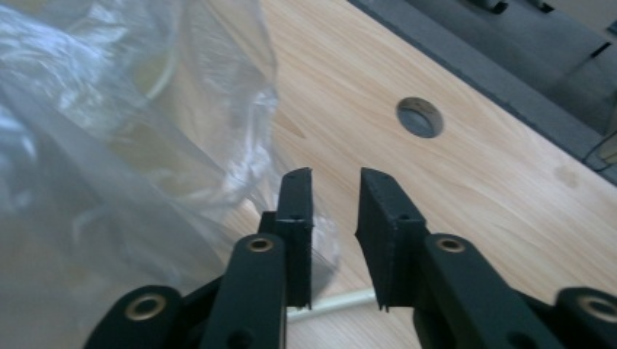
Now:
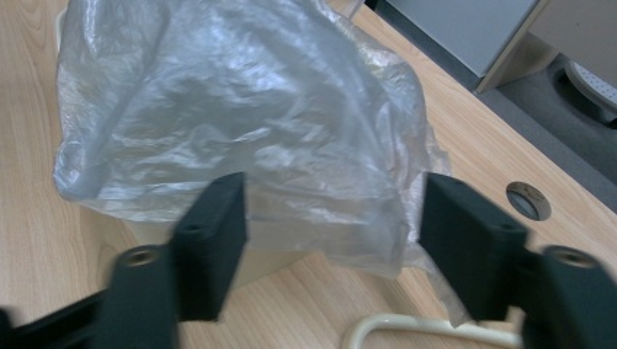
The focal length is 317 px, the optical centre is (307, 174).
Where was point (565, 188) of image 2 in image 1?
[455, 93]
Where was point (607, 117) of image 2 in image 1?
[491, 2]
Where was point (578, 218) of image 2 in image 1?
[470, 124]
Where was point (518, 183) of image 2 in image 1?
[409, 99]
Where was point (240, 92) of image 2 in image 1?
out of view
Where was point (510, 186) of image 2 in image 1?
[400, 105]
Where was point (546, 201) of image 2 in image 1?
[438, 113]
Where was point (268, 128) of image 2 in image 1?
out of view
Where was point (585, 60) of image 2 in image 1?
out of view
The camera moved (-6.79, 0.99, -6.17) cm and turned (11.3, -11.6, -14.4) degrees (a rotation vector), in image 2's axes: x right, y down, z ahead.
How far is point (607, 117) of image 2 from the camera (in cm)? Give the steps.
In image 1: (491, 2)
Lens distortion: small
Without the rotation = (491, 2) rotated by (-11.3, 11.6, 14.4) degrees = (605, 117)
Parallax in x = 605 − 607 = -2 px, too small to triangulate
Depth ≈ 149.6 cm
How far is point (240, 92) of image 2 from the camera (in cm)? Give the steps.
In image 1: out of view, so can't triangulate
Depth ≈ 13.0 cm
